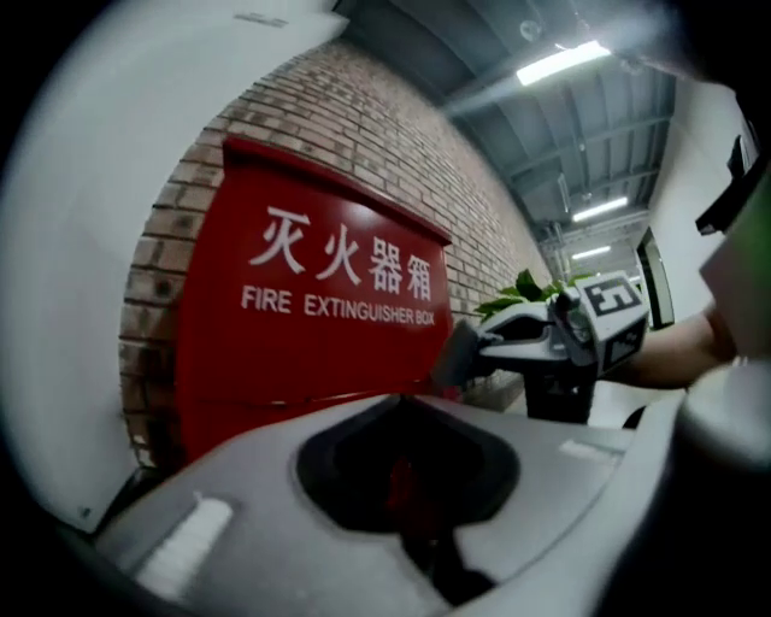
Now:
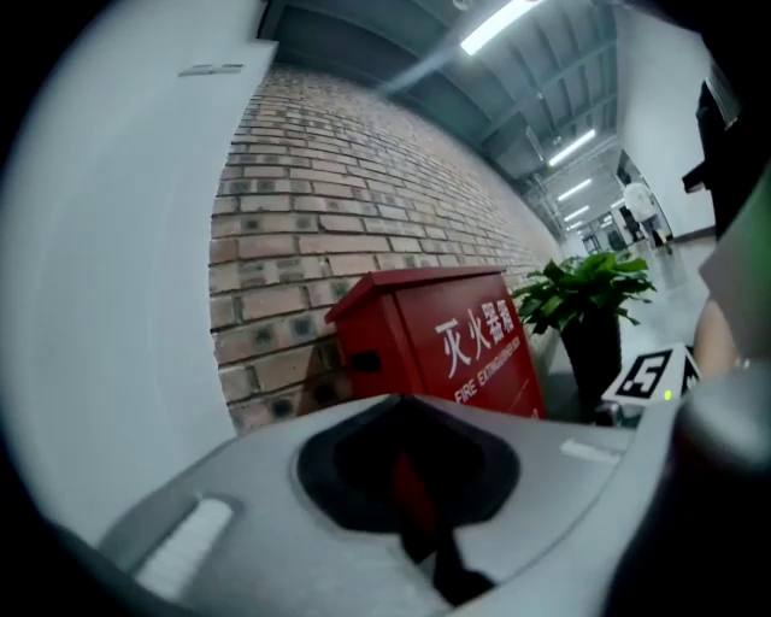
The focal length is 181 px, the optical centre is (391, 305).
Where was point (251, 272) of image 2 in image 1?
[205, 174]
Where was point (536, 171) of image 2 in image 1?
[558, 221]
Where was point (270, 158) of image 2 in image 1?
[277, 102]
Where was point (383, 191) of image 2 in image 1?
[370, 158]
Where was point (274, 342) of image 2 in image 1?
[186, 230]
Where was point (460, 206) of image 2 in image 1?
[457, 209]
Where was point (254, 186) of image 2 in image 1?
[249, 116]
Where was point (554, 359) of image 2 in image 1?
[513, 404]
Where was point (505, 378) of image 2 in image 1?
[372, 341]
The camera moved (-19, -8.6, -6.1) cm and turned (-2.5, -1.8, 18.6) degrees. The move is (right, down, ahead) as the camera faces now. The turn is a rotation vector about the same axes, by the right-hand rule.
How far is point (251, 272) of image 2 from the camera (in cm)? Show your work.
In image 1: (205, 174)
Lens distortion: too large to triangulate
Estimated depth ≈ 29.0 cm
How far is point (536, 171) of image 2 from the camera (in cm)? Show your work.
In image 1: (558, 221)
Lens distortion: too large to triangulate
Estimated depth ≈ 229.9 cm
